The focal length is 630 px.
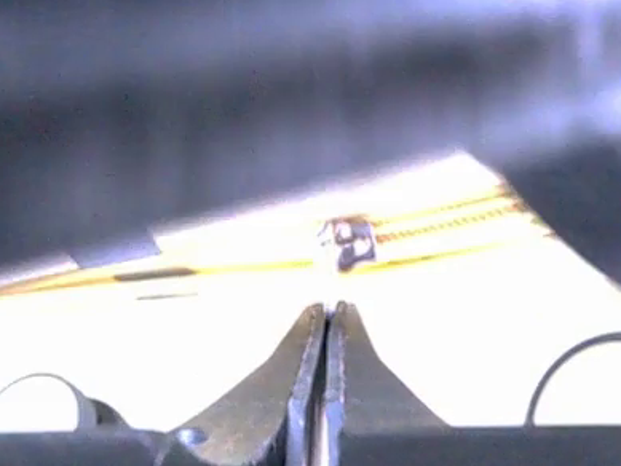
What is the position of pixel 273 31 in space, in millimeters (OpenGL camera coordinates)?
(-6, 33, -103)

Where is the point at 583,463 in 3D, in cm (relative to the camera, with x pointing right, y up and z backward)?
(1.4, -1.2, -3.3)

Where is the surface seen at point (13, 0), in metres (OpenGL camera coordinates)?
(-0.044, 0.035, -0.097)

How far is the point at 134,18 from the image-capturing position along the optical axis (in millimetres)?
100

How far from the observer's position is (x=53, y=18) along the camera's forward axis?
0.323ft

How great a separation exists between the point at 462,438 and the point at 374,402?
5.2 centimetres

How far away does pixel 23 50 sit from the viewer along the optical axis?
99 millimetres

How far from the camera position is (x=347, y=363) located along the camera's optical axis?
101mm

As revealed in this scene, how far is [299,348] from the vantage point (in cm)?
11.0

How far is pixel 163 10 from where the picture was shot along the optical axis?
0.100 m

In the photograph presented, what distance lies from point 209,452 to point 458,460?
1.8 cm

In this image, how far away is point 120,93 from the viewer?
10.3cm

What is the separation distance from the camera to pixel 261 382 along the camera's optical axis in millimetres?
96

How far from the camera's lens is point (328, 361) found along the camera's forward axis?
4.15 inches
